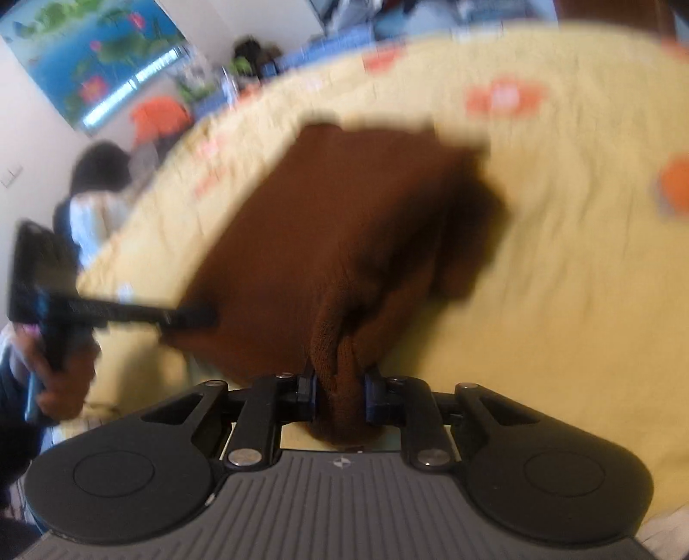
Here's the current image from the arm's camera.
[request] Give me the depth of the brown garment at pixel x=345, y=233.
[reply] The depth is 15 cm.
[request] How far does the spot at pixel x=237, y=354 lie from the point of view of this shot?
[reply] About 18 cm from the camera.
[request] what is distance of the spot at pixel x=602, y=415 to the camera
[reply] 10 cm.
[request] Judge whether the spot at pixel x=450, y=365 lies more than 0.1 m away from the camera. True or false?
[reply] true
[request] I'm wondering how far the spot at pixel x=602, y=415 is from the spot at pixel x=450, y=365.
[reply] approx 8 cm
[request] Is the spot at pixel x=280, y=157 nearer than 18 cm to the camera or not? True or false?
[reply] false
